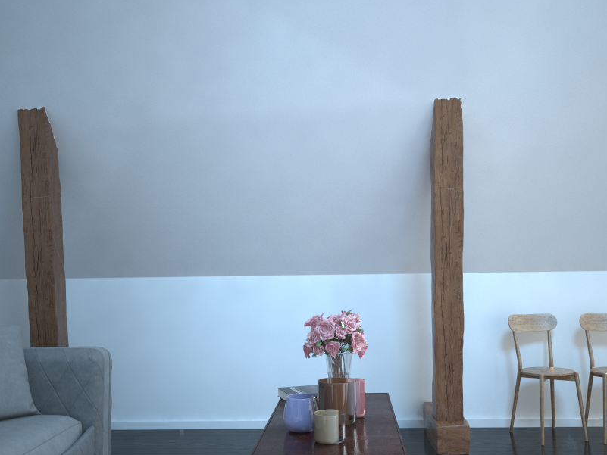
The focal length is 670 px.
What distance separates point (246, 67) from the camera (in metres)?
3.43

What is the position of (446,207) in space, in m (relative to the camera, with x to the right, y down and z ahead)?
(0.76, -0.11, 3.54)

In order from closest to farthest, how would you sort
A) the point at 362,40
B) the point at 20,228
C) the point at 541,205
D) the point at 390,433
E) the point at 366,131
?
1. the point at 390,433
2. the point at 362,40
3. the point at 366,131
4. the point at 541,205
5. the point at 20,228

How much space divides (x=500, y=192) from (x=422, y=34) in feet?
3.53

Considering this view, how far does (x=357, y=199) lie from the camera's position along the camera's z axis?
3.90 metres

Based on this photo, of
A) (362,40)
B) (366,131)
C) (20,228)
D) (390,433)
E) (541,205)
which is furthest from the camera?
(20,228)

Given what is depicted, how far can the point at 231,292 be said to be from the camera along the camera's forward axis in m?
4.30

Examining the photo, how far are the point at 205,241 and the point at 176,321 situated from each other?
0.57m

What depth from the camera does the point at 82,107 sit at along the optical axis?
362 cm

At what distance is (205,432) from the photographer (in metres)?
4.15

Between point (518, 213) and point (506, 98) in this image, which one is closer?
point (506, 98)

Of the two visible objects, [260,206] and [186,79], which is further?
[260,206]

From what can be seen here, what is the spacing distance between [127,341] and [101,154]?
4.12 feet

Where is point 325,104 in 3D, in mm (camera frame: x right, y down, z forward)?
(117, -650, 3541)

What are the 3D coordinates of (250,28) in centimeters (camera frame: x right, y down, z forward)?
(-26, -98, 331)

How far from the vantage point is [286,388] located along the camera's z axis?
2.65 meters

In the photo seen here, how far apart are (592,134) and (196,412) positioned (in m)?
2.87

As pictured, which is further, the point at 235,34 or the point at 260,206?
the point at 260,206

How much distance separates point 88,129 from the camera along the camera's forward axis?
3.70 m

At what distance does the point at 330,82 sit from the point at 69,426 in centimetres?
208

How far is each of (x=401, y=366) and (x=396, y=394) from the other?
171 mm

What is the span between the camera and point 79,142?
3.75 metres

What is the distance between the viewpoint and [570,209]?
3873mm
